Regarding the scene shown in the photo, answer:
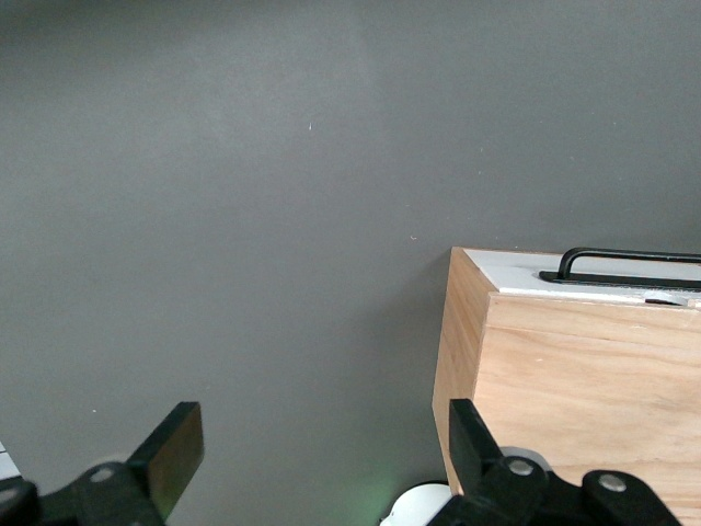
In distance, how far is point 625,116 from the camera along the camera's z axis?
1.769ft

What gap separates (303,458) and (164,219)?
440 millimetres

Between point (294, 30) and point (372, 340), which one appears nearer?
point (294, 30)

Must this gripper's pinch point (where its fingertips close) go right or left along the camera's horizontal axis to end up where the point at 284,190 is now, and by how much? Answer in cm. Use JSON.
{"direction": "left", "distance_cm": 8.5}

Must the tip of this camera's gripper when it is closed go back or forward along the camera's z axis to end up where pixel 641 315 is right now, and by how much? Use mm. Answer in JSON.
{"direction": "forward", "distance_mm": 226}

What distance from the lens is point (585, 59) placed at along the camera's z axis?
1.718ft

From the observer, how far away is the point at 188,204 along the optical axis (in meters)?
0.594

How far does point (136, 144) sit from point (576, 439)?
642 millimetres

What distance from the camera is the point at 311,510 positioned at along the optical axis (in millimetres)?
731

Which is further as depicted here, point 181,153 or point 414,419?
point 414,419

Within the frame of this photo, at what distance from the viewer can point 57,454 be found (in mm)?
721

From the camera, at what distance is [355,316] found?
629 mm

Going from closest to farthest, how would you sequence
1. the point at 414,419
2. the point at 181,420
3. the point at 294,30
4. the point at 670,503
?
the point at 181,420 < the point at 670,503 < the point at 294,30 < the point at 414,419

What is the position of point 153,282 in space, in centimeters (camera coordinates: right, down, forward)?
(-29.7, 2.1, 62.8)

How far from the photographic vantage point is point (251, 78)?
545 mm

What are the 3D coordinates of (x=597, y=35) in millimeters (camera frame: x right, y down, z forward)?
(298, -284, 515)

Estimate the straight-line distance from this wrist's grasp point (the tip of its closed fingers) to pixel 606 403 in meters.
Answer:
0.369

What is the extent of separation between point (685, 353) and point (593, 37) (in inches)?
15.06

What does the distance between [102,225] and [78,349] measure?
210 millimetres

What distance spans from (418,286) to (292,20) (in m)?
0.386

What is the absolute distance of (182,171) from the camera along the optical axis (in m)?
0.581

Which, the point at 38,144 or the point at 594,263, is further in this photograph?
the point at 38,144

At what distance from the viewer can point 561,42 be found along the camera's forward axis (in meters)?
0.519

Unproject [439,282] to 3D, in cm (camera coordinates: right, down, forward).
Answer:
(12.3, 2.1, 61.0)

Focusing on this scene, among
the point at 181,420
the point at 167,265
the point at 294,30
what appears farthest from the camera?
the point at 167,265

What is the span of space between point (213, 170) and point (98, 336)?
32.6 centimetres

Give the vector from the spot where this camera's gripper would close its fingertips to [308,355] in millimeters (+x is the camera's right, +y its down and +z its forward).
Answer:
(-59, 72, 485)
